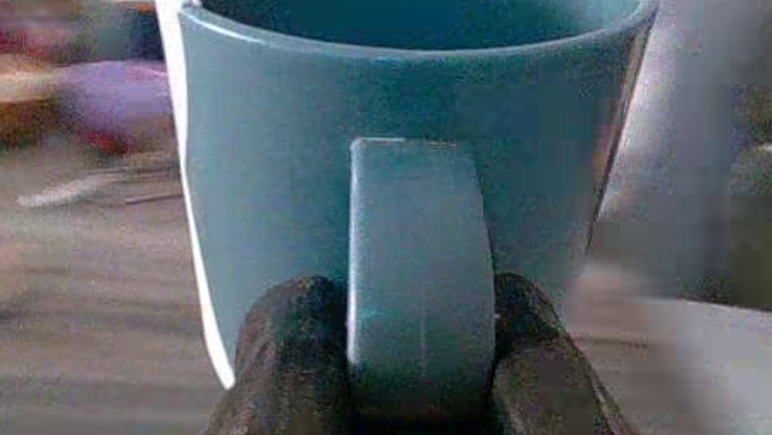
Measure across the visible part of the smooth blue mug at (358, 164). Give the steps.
Physical size ≈ 6.6 cm
Edge pixels: (185, 137), (597, 202)
Apparent size = √((597 − 185)² + (202 − 137)²) = 417 px
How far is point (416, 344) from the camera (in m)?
0.067
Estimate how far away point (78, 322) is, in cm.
35.6
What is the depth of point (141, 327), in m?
0.355
